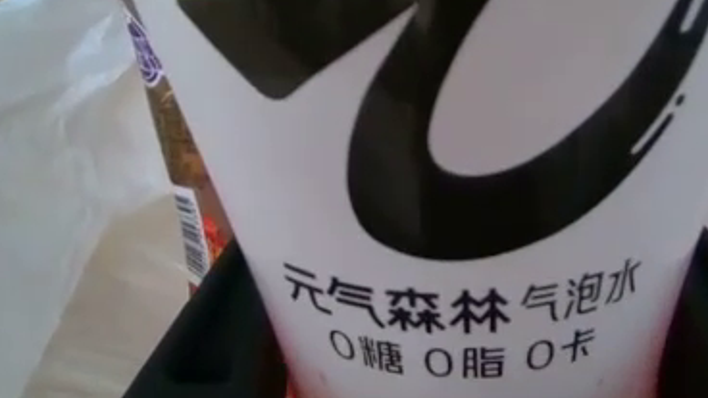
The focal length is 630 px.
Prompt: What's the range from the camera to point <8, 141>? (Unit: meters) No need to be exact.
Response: Roughly 0.18 m.

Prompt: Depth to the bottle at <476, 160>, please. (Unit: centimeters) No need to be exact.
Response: Roughly 6 cm.

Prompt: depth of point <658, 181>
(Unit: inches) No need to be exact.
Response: Roughly 2 in.

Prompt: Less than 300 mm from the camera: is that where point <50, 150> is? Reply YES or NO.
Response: YES.

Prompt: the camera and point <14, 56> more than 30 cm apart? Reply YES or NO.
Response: NO.

